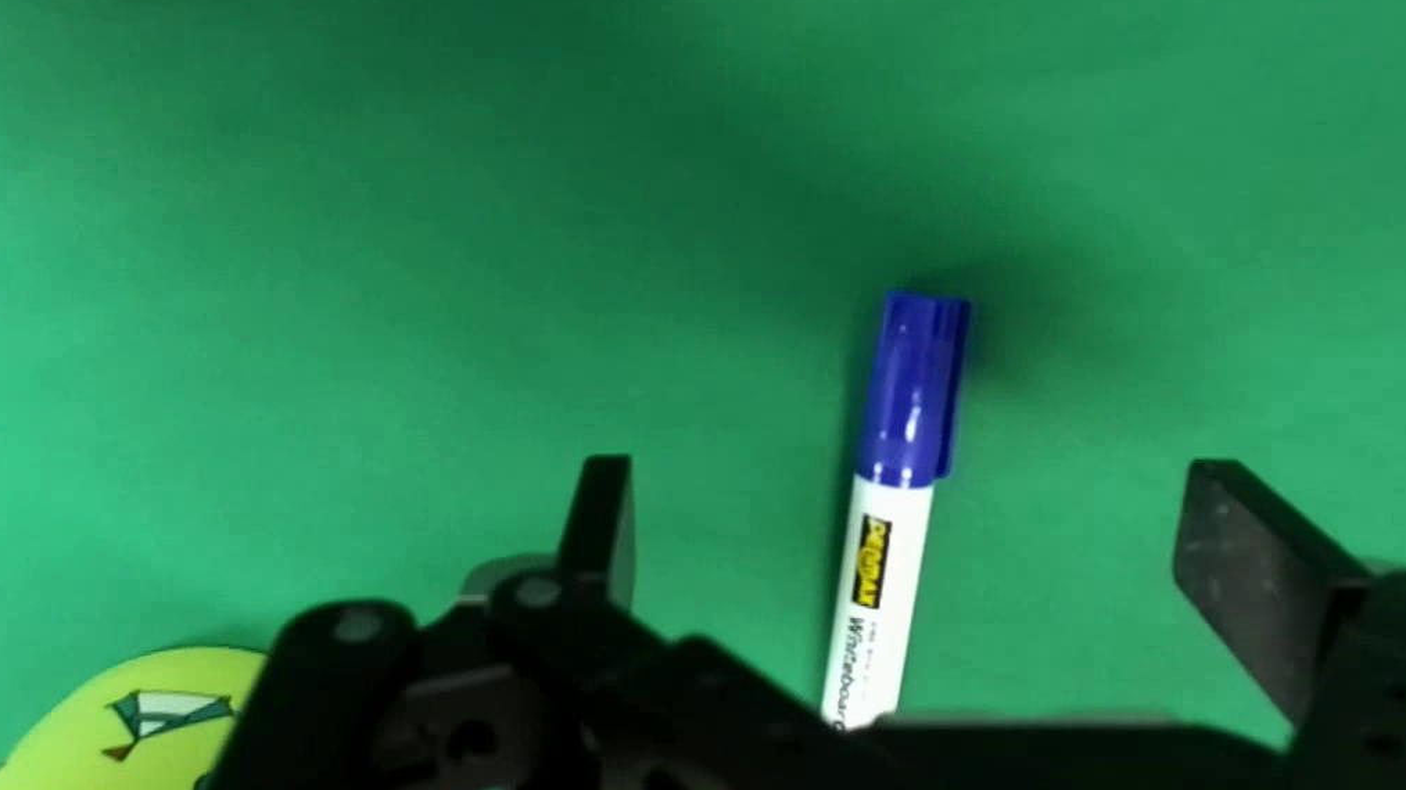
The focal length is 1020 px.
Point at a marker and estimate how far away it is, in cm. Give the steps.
Position in the image: (917, 366)
Opposite edges: (851, 505), (927, 519)
Apparent span = sqrt((927 - 851)**2 + (519 - 505)**2) = 77 px
Physical span ~ 1.5 cm
Distance = focal length * physical span / apparent span = 1020 * 1.5 / 77 = 19.9 cm
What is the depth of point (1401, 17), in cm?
19.8
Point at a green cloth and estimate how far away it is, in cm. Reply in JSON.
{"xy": [387, 186], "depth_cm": 19.4}
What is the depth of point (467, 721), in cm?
11.3
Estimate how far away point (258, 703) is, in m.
0.096
